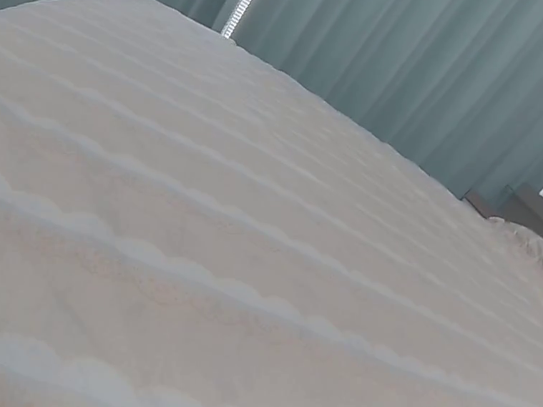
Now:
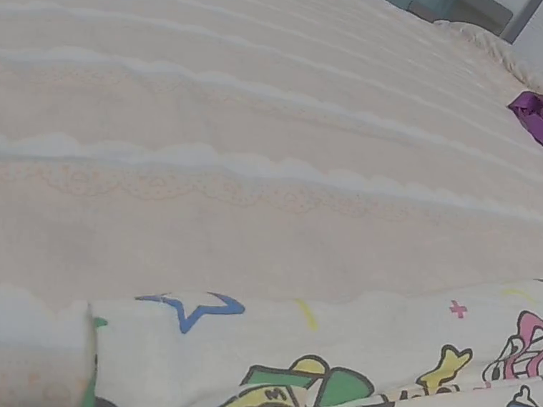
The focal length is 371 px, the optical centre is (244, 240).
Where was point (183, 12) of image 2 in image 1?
[266, 259]
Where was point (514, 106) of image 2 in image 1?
out of view
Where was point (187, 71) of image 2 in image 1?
out of view
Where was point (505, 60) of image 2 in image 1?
out of view
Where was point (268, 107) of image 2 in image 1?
out of view
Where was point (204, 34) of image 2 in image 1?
[286, 316]
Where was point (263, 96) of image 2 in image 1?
out of view
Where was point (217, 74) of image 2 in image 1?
out of view
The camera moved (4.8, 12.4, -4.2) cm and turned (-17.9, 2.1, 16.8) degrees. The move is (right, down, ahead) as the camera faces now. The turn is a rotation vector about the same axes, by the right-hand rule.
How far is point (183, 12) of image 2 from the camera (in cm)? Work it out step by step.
Same point in image 1: (266, 259)
Lens distortion: too large to triangulate
Depth ≈ 27.6 cm
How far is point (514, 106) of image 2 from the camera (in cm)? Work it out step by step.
Same point in image 1: out of view, so can't triangulate
Depth ≈ 61.6 cm
